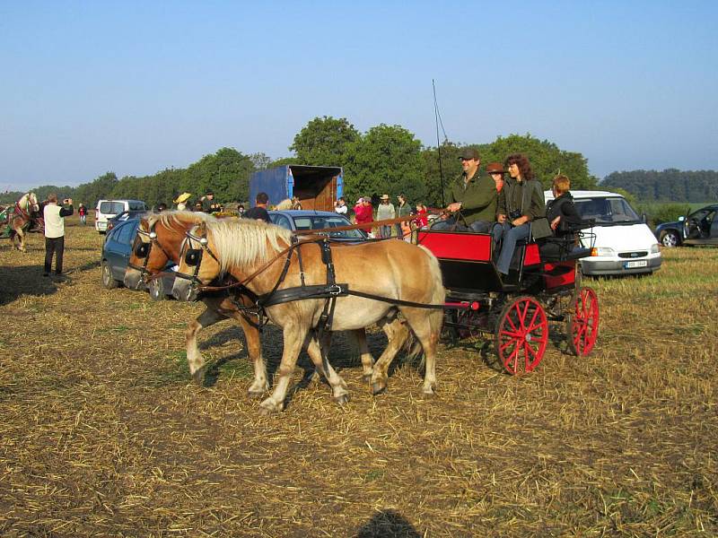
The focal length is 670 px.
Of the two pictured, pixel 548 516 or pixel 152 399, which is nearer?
pixel 548 516

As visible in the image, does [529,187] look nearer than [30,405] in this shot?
No

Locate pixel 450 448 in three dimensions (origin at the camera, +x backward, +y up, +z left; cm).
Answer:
(-527, -141, -72)

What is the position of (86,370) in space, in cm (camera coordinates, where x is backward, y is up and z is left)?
(-775, -118, 315)

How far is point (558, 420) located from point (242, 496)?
9.70 feet

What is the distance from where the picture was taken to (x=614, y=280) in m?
15.0

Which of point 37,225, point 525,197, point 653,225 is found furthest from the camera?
point 653,225

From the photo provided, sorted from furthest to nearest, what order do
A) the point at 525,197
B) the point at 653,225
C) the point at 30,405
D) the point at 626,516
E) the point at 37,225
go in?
the point at 653,225 → the point at 37,225 → the point at 525,197 → the point at 30,405 → the point at 626,516

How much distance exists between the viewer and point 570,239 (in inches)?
318

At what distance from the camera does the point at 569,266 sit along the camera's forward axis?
838 cm

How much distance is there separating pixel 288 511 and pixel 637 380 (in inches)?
175

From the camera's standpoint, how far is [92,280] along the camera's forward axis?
53.7 feet

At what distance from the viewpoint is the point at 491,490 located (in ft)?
14.7

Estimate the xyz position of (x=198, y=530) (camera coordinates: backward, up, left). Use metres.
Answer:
(-3.97, -1.55, 0.95)

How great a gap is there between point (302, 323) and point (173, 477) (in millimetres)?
1837

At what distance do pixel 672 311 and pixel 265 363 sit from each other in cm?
737

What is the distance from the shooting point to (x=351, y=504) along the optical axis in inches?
170

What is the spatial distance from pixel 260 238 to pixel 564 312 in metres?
4.20

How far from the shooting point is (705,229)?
24.2 meters

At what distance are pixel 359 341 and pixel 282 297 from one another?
1692mm

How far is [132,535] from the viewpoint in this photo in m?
3.93

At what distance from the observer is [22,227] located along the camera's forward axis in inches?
960

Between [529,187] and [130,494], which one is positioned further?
[529,187]
